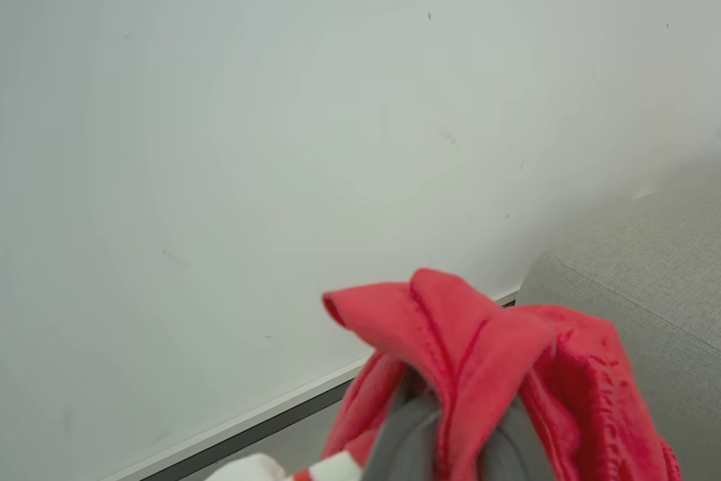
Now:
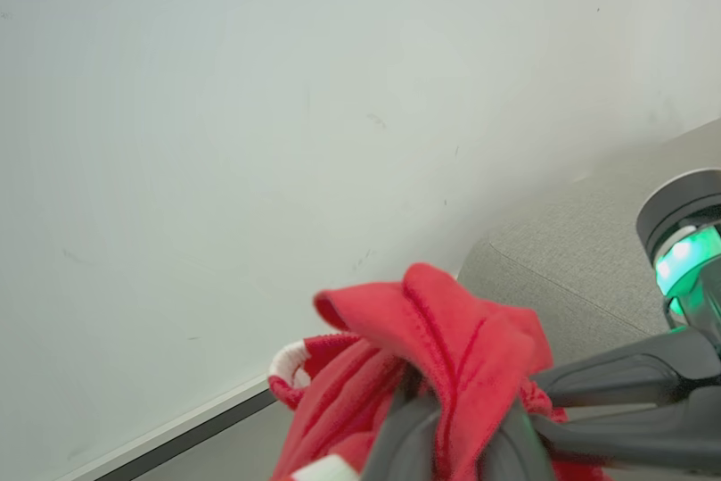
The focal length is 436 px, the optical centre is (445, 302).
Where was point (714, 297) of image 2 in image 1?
moved
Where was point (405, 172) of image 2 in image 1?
[470, 186]
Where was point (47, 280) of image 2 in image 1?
[150, 278]
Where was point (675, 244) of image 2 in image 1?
moved
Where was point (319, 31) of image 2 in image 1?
[400, 53]
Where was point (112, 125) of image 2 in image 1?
[215, 139]
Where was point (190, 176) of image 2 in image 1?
[277, 186]
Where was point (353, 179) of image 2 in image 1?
[422, 192]
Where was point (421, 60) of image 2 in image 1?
[492, 78]
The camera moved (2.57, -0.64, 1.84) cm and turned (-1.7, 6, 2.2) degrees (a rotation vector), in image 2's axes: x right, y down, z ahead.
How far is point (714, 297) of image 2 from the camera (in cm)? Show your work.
In image 1: it moved, so can't triangulate
Depth by eye ≈ 15.1 cm
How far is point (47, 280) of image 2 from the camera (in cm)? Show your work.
In image 1: (150, 278)
Lens distortion: too large to triangulate
Depth by eye ≈ 48.6 cm
